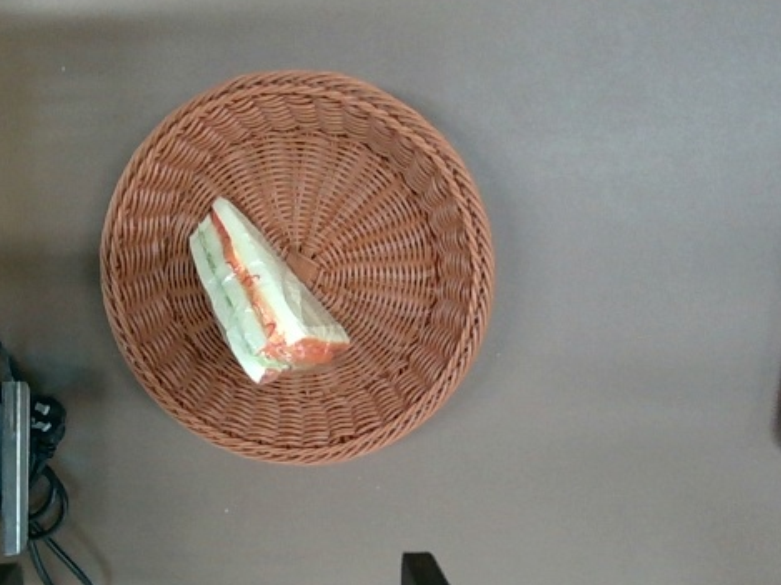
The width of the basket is 29.2 centimetres.
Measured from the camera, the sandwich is 43.6 centimetres away.
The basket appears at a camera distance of 49.7 centimetres.
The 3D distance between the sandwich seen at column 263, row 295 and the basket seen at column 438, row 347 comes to 14.8 centimetres.
